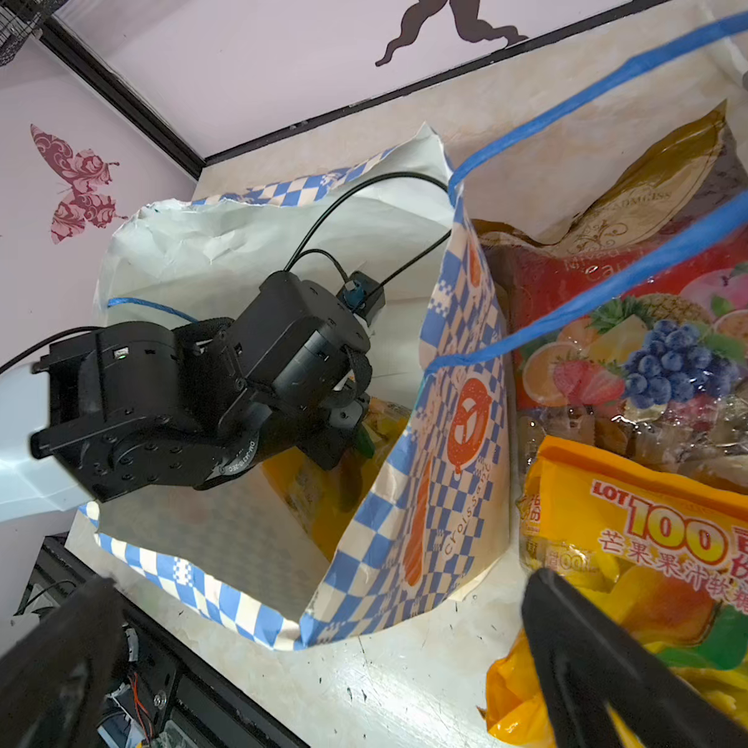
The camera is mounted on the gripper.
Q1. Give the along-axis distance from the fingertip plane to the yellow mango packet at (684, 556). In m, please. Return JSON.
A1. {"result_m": 0.079}

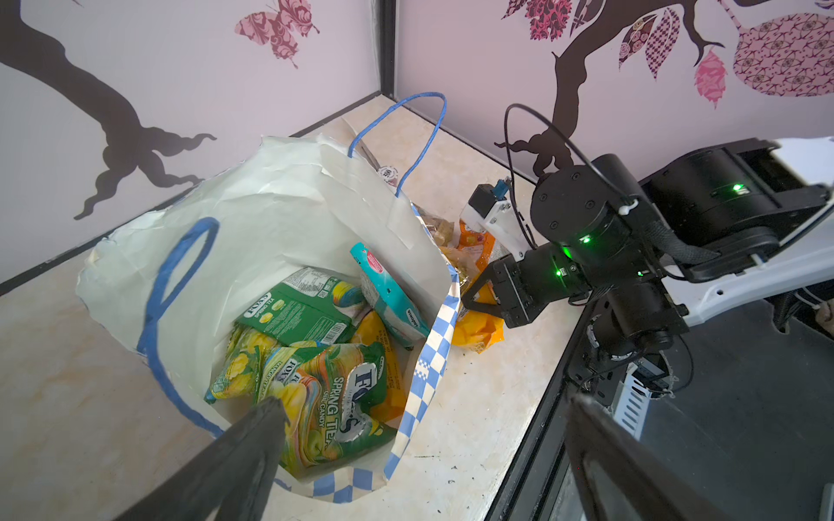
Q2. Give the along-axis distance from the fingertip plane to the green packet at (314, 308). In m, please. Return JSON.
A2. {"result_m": 0.281}

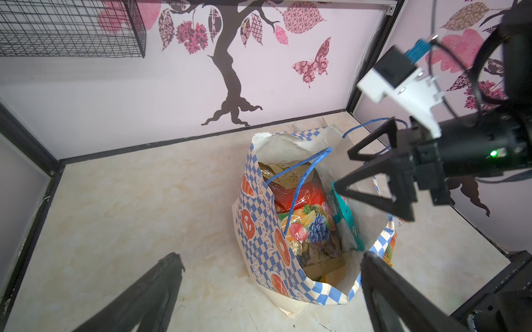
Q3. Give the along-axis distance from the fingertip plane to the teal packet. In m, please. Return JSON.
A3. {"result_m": 0.232}

